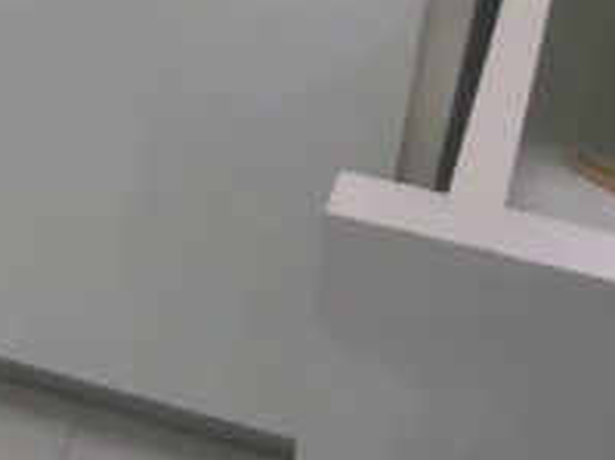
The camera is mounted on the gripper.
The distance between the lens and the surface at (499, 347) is 279 mm.
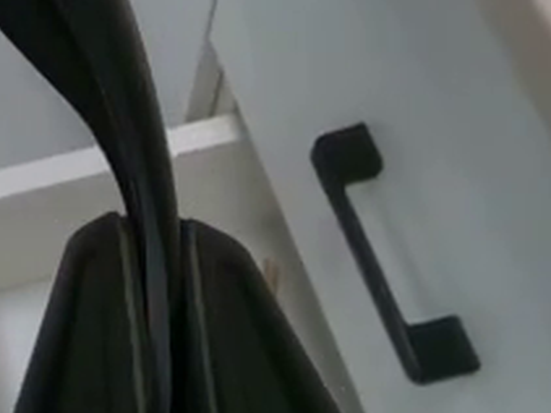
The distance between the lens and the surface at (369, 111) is 337 mm.
